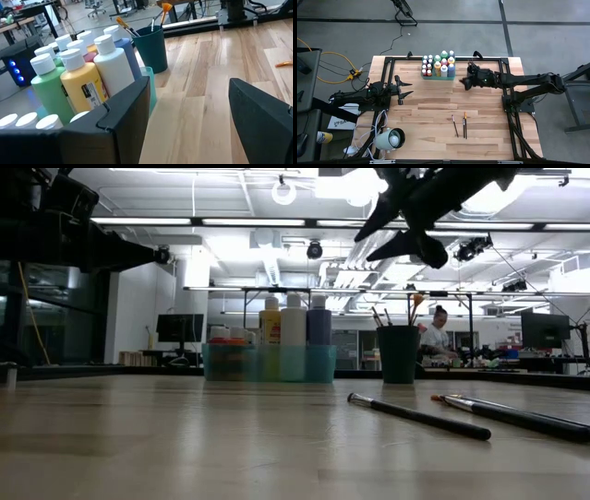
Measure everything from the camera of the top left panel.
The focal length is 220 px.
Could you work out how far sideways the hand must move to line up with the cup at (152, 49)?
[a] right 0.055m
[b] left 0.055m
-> b
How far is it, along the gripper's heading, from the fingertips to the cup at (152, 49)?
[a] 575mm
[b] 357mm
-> b
